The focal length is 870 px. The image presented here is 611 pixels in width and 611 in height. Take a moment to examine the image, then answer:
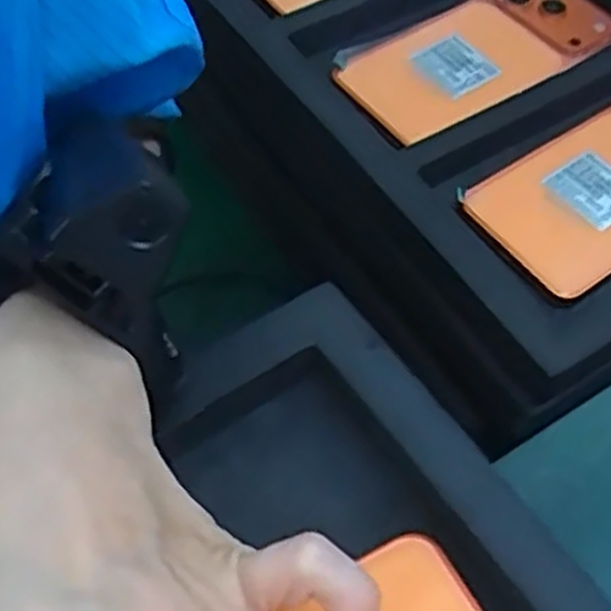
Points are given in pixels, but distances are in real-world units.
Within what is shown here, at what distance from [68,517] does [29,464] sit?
1.7 cm

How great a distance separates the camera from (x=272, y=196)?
21.68 inches

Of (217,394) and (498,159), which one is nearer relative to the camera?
(217,394)

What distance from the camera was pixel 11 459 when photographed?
8.61 inches

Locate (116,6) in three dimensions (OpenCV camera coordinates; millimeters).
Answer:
(-55, -88, 258)

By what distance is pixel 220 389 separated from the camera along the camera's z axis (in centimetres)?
30.3

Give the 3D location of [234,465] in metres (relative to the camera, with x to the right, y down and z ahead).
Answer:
(-0.024, 0.054, 0.300)

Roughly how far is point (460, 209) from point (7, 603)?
272mm

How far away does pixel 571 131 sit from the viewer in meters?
0.44

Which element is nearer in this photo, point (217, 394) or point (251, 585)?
point (251, 585)

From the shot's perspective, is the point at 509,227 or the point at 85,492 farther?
the point at 509,227

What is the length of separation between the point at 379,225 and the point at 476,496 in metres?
0.19

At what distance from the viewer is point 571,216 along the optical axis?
0.41 m

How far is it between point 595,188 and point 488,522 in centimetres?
21.5

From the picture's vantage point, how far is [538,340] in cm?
35.4

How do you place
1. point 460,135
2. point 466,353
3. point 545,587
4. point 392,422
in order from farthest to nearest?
point 460,135 > point 466,353 > point 392,422 > point 545,587

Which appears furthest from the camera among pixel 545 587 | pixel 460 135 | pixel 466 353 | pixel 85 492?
pixel 460 135

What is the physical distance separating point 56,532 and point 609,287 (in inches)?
10.90

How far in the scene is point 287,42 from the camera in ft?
1.50

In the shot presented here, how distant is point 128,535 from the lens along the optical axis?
21.7 centimetres

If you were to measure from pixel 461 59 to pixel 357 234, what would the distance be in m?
0.11

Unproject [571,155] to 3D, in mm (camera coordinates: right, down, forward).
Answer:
(134, -76, 426)

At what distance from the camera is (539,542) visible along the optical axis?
25.7 centimetres
